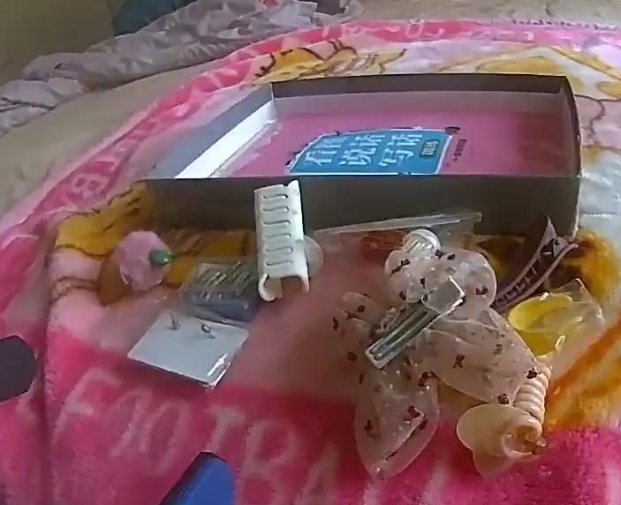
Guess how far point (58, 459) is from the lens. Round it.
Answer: 26 cm
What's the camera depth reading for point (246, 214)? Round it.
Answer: 37 cm
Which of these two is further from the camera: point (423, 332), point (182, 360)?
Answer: Point (182, 360)
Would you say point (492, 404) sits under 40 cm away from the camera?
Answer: Yes
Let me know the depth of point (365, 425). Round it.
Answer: 22 cm
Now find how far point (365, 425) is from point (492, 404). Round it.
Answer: 5 cm
